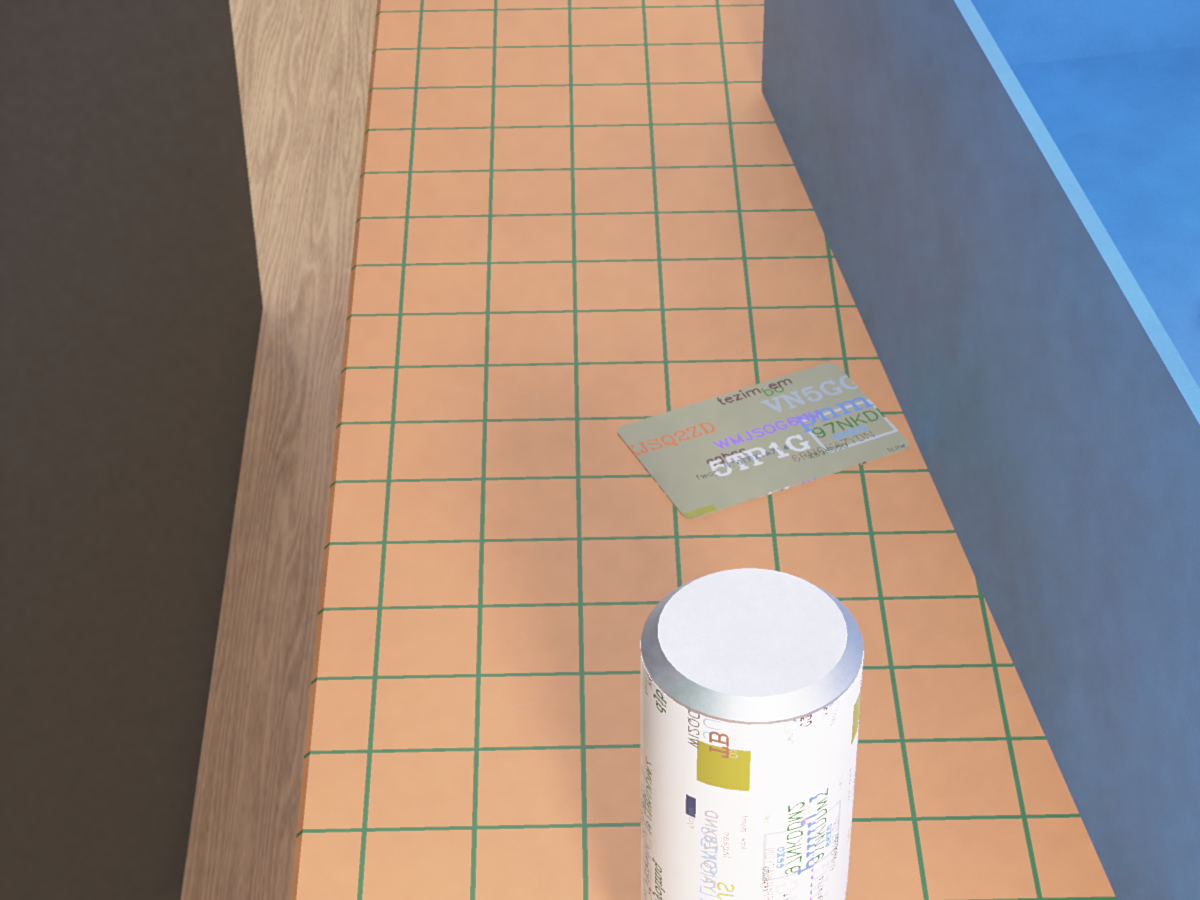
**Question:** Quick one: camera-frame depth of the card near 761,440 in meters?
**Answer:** About 0.899 meters.

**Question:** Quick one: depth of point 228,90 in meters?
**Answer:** About 1.840 meters.

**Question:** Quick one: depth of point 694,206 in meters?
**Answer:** About 1.013 meters.

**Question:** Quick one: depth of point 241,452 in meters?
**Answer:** About 1.873 meters.

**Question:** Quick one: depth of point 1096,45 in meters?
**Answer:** About 1.088 meters.

